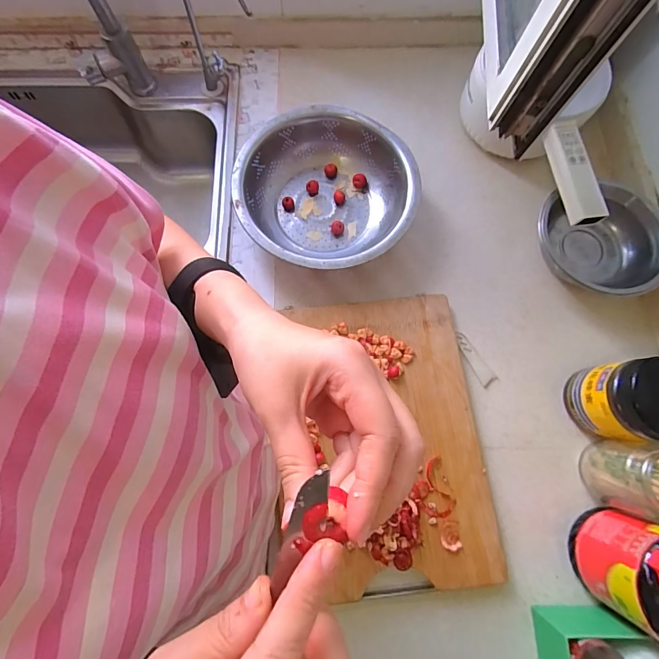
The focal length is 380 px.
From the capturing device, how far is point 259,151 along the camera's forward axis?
576 millimetres

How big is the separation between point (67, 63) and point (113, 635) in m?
0.88

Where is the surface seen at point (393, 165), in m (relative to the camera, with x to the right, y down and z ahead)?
(0.103, -0.266, 0.600)

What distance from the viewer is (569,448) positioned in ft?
1.86

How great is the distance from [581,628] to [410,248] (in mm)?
504

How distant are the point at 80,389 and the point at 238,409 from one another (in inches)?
5.75

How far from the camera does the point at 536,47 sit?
36.5 cm

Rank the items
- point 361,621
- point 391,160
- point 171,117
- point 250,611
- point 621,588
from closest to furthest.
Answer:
1. point 250,611
2. point 621,588
3. point 361,621
4. point 391,160
5. point 171,117

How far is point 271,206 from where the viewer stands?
0.61m

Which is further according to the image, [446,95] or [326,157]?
[446,95]

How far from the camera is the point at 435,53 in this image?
2.346 feet

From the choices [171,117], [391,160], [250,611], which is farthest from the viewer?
[171,117]

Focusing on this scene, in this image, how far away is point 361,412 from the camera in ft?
0.58

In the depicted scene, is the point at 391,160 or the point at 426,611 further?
the point at 391,160

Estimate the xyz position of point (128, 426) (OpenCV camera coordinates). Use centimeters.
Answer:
(-11.4, 5.3, 21.6)

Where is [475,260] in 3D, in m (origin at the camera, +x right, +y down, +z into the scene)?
(0.234, -0.115, 0.625)

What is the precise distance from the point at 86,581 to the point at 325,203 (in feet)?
1.83

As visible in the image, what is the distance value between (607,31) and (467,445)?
1.558 feet

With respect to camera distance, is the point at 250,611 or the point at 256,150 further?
the point at 256,150

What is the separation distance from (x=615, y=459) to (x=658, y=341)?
20.6cm

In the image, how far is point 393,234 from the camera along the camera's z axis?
538mm

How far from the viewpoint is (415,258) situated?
610 millimetres

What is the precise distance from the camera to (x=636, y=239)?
599mm
